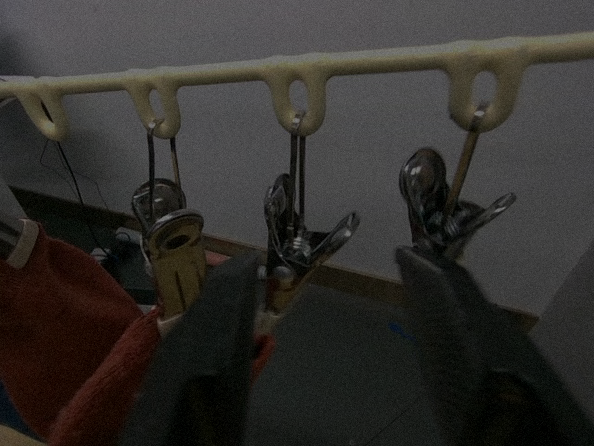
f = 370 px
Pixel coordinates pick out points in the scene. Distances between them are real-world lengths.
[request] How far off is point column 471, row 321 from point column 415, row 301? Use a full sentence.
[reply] The distance of point column 415, row 301 from point column 471, row 321 is about 2.1 cm.
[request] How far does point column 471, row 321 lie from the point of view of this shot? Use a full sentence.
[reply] Point column 471, row 321 appears at a camera distance of 6.7 cm.
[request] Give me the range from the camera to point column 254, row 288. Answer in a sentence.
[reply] The distance from the camera to point column 254, row 288 comes out to 8.3 cm.
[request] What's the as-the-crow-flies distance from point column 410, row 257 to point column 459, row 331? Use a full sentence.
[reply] From point column 410, row 257 to point column 459, row 331 it is 2.9 cm.
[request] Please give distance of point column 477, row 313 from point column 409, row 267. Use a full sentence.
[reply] The actual distance between point column 477, row 313 and point column 409, row 267 is close to 2.6 cm.
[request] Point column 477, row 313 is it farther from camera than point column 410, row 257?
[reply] nope
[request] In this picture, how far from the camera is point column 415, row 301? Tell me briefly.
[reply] The scene depth at point column 415, row 301 is 8.8 cm.
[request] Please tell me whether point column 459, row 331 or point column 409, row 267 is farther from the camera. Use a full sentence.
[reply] Depth comparison of point column 459, row 331 and point column 409, row 267: the farther is point column 409, row 267.
